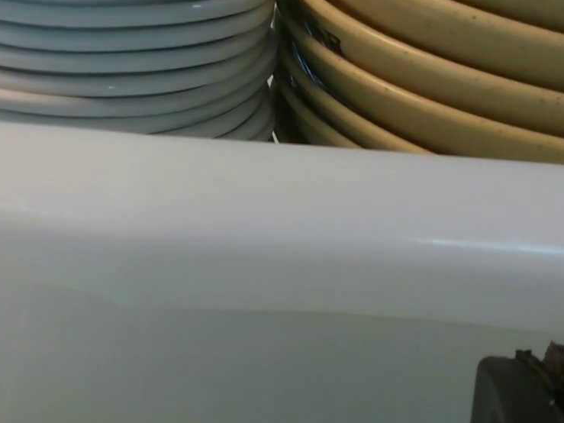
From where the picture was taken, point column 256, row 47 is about 23.4 centimeters away.
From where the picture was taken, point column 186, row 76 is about 21.6 centimeters away.
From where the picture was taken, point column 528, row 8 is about 19.0 centimeters away.
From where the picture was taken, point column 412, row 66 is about 20.9 centimeters away.
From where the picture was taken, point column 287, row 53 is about 24.4 centimeters away.
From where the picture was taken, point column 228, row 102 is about 23.2 centimeters away.
